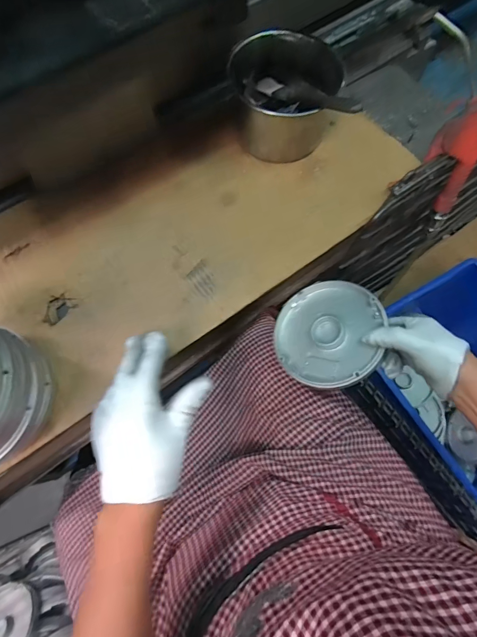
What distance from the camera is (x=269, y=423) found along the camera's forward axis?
0.481m

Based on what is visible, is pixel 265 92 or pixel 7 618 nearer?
pixel 265 92

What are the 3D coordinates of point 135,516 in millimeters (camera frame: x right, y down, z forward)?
(-88, 168, 292)

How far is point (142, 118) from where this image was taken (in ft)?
1.435

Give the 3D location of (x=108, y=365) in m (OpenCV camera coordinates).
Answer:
(-0.149, 0.053, 0.396)

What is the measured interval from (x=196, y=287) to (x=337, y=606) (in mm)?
328

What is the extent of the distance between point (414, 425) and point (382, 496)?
39.9 cm

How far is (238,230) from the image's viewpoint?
456 millimetres

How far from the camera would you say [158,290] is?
426 millimetres

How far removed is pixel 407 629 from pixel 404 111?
0.643 meters

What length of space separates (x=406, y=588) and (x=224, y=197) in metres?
0.439

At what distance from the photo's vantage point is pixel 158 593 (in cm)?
41.7

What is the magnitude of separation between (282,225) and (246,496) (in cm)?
35.6

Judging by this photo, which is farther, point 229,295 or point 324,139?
point 324,139

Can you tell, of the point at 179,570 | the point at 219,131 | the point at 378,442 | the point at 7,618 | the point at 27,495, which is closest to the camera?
the point at 179,570

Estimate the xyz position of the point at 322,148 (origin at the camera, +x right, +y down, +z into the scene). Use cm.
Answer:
(12.4, -25.1, 50.8)

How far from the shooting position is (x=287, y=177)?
484mm

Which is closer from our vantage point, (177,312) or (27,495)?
(177,312)

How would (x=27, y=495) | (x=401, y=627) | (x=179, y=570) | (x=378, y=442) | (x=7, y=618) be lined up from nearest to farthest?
(x=401, y=627) < (x=179, y=570) < (x=378, y=442) < (x=7, y=618) < (x=27, y=495)

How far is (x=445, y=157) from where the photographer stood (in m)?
0.400

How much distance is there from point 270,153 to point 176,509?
1.664 ft

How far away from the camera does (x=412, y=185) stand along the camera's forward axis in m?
0.394

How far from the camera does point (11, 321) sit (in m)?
0.405
